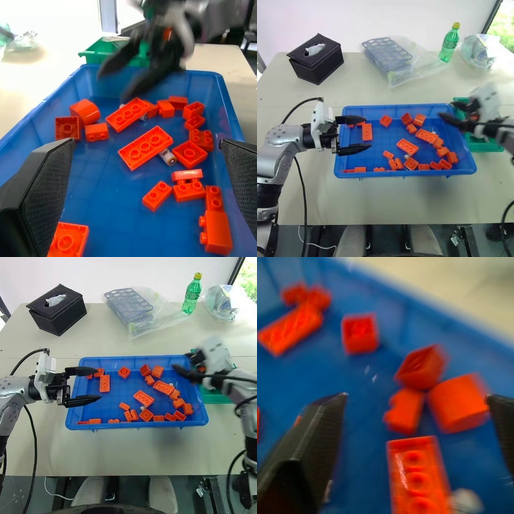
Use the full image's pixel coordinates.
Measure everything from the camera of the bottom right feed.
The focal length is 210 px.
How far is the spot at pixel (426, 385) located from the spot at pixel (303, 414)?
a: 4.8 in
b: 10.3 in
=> a
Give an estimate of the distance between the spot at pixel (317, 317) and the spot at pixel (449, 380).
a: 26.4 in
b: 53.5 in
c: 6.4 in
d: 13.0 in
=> c
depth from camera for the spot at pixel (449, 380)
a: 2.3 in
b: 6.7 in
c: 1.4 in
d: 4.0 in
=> b
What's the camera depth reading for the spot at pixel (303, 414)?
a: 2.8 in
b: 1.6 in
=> a
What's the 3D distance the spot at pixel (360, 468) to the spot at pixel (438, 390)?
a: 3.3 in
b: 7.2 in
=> a
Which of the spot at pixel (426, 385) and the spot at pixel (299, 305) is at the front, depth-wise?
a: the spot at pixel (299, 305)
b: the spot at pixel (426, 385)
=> b
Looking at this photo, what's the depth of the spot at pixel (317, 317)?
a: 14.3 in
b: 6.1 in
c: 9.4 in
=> c
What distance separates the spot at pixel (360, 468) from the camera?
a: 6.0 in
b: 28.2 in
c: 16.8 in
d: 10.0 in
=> a
